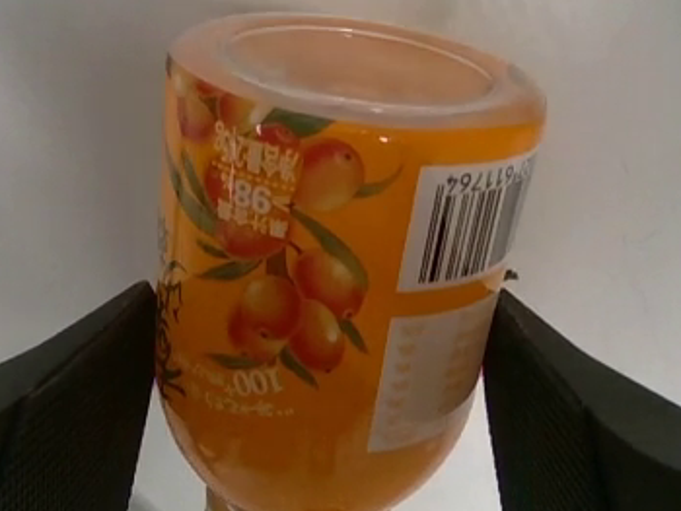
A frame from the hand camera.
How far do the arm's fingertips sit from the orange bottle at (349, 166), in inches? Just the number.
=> 2.1
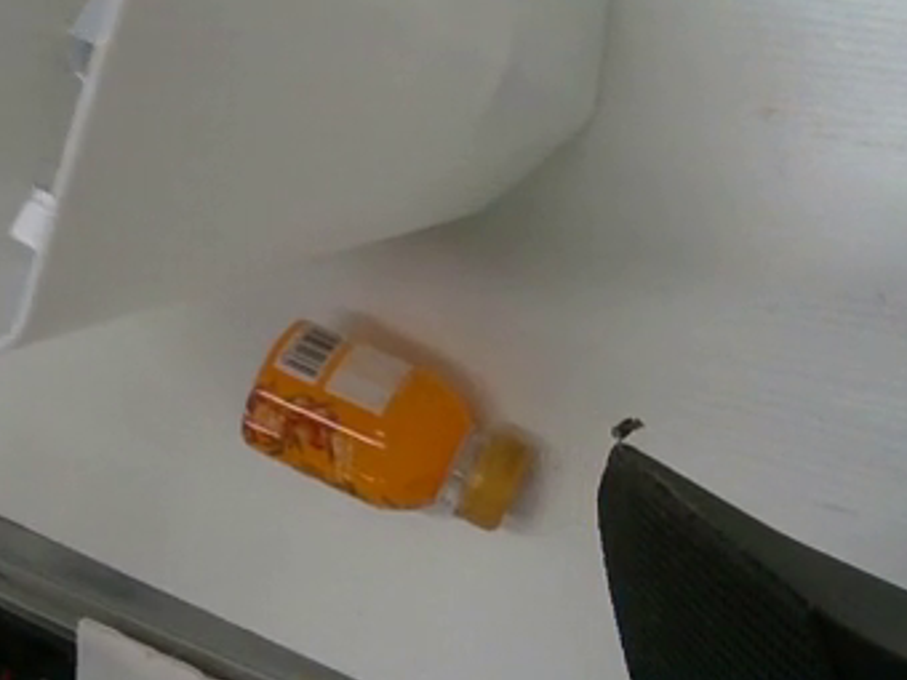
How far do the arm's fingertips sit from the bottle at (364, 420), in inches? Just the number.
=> 11.1
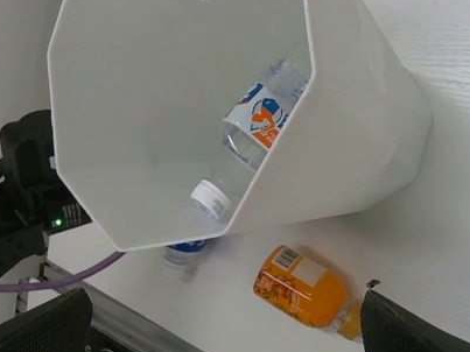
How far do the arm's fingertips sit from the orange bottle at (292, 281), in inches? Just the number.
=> 12.6
